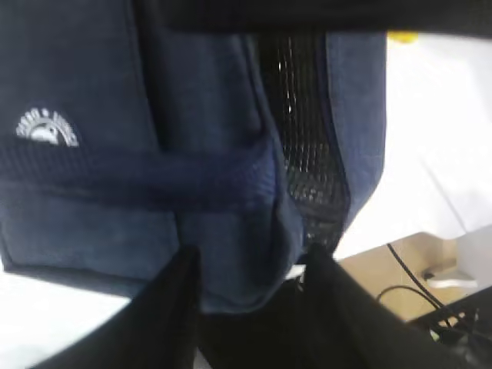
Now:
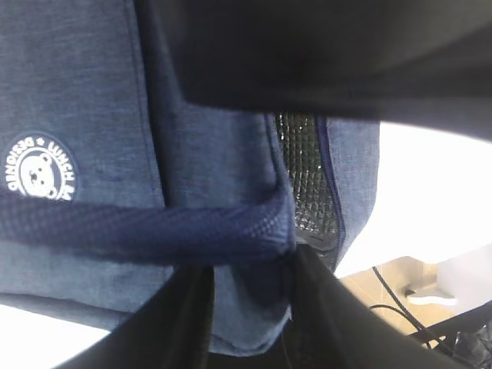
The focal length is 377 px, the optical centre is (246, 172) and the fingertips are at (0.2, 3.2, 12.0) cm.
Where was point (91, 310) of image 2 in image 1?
[104, 279]
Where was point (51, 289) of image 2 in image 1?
[67, 258]
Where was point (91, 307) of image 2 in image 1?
[104, 275]
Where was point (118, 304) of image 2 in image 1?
[128, 271]
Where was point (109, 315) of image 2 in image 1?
[120, 282]
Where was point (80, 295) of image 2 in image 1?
[94, 264]
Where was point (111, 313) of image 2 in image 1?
[122, 280]
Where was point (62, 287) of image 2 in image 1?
[77, 257]
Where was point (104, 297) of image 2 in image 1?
[116, 264]
